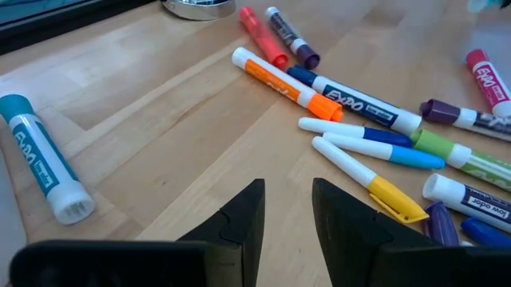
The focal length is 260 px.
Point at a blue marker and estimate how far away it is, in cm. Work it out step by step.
Pixel: (313, 124)
Endpoints: (299, 122), (411, 141)
Size in pixels = √((411 − 299)² + (141 − 122)²) = 114 px
Actual size ≈ 9.3 cm
Distance from the camera = focal length × actual size / size in pixels = 260 × 9.3 / 114 = 21.2 cm
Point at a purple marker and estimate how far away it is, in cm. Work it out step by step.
Pixel: (467, 119)
Endpoints: (464, 128), (469, 109)
Size in pixels = √((469 − 464)² + (128 − 109)²) = 20 px
Actual size ≈ 1.7 cm
Distance from the camera = focal length × actual size / size in pixels = 260 × 1.7 / 20 = 22.1 cm
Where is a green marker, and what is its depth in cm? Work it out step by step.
Pixel: (481, 166)
Endpoints: (458, 168), (467, 147)
Size in pixels = √((467 − 458)² + (168 − 147)²) = 23 px
Actual size ≈ 1.8 cm
Distance from the camera = focal length × actual size / size in pixels = 260 × 1.8 / 23 = 20.3 cm
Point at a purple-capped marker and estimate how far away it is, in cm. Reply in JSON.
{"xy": [439, 226], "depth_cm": 16.1}
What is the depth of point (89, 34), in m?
0.296
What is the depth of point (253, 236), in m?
0.073
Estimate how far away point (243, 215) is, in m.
0.072
